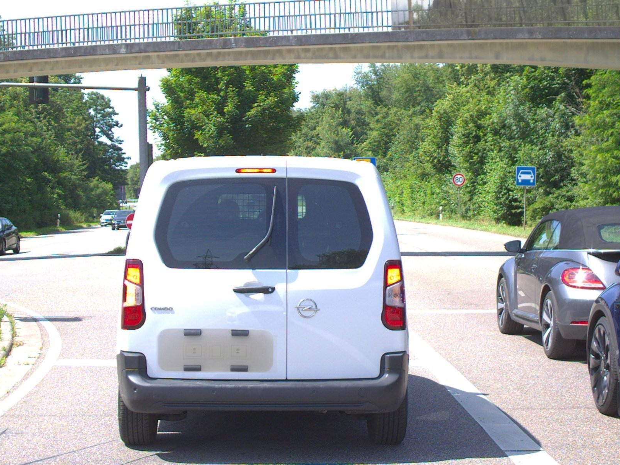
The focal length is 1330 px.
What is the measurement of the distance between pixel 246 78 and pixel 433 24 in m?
13.6

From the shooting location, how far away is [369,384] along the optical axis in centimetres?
776

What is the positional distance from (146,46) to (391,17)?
24.3 feet

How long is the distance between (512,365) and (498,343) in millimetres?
1862

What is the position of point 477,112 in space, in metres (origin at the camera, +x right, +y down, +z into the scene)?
(9.24, -6.53, 73.20)

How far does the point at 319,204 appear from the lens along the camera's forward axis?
7.83m

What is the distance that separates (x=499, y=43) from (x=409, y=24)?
3670mm

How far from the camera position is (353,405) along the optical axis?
25.0ft

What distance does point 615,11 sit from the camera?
3942 centimetres

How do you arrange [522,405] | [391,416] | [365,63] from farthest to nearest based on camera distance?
[365,63], [522,405], [391,416]

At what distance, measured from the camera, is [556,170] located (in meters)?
58.0

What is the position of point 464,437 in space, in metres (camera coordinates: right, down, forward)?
(1.01, 1.33, 8.68)

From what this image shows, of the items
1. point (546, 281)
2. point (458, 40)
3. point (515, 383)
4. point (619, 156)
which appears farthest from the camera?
point (619, 156)

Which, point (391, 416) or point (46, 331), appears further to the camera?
point (46, 331)

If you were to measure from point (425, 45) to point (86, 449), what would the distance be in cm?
3077

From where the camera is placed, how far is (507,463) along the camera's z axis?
7.87 m

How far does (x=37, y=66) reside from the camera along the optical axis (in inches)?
1626

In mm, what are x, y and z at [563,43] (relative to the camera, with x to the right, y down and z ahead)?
(7009, -5194, 36834)

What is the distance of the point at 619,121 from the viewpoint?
4926cm

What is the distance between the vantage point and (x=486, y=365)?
1263 centimetres

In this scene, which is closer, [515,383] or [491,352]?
[515,383]

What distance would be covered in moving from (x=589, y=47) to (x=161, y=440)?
30.5 meters
